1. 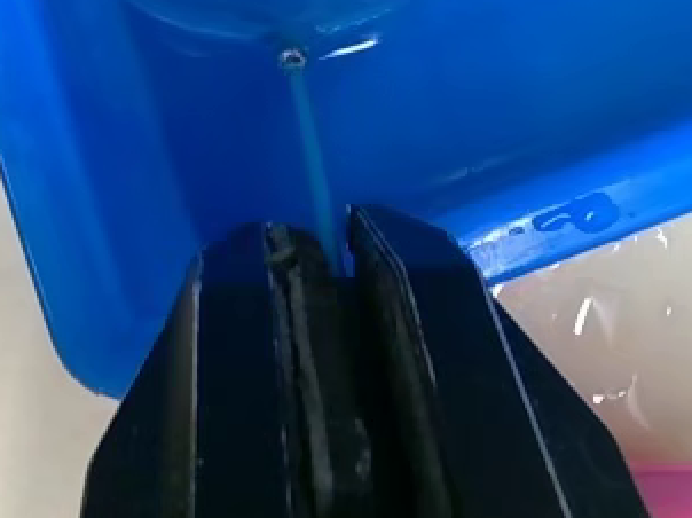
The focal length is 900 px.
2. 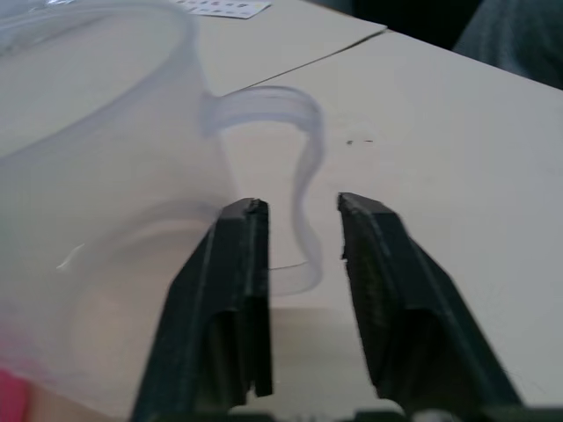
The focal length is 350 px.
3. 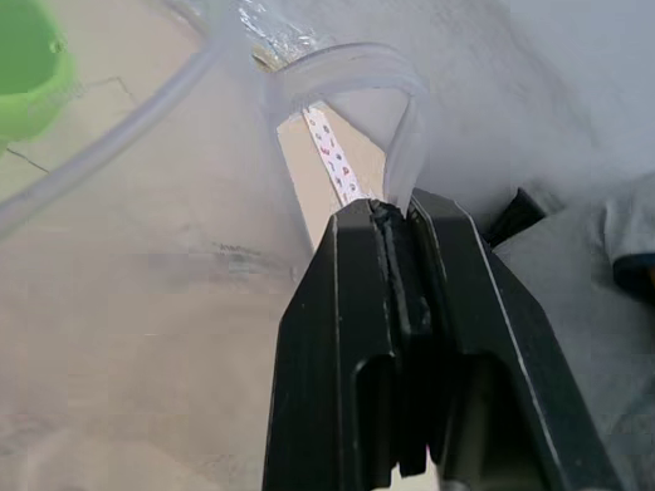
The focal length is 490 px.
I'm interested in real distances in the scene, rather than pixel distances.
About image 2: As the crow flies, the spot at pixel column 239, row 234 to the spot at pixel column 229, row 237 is 0.2 cm.
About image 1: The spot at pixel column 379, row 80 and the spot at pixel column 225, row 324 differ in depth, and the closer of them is the spot at pixel column 225, row 324.
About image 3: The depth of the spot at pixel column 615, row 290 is 57.4 cm.
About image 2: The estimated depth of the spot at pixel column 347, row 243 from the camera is 8.8 cm.
